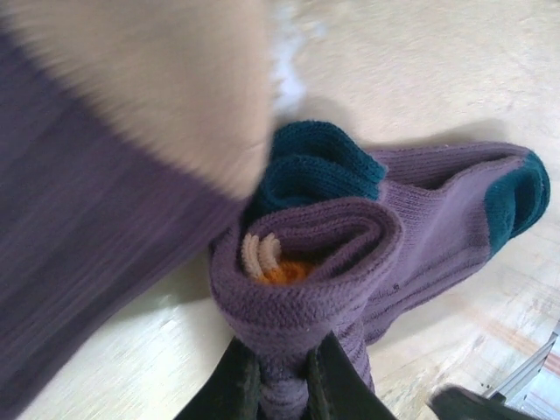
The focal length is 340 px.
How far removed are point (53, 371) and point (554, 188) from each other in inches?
12.83

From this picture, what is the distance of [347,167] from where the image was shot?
0.313ft

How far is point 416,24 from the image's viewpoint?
4.38 inches

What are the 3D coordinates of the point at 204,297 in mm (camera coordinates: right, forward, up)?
(-21, 101, -27)

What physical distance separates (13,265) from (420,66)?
129 millimetres

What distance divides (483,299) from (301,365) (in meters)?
0.244

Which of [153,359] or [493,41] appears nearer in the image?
[153,359]

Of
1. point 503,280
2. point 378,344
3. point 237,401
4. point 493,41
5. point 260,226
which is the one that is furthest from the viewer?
point 503,280

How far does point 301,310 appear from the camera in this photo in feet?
0.217

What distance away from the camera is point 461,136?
15.4 cm

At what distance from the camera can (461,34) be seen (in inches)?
5.00

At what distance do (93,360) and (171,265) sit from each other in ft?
0.128

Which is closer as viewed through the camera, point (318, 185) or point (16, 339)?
point (16, 339)

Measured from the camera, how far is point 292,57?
8.9 centimetres

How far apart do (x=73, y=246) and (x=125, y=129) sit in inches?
0.92

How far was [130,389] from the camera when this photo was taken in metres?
0.098

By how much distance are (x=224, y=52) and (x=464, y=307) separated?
24.3 cm

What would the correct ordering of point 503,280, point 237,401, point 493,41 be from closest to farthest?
point 237,401
point 493,41
point 503,280

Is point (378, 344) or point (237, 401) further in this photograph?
point (378, 344)

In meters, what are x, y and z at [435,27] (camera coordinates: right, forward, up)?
(0.055, 0.117, 0.062)

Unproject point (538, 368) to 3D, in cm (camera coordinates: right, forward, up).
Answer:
(43.7, 56.3, -26.8)

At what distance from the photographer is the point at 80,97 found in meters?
0.060

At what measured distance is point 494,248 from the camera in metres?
0.176
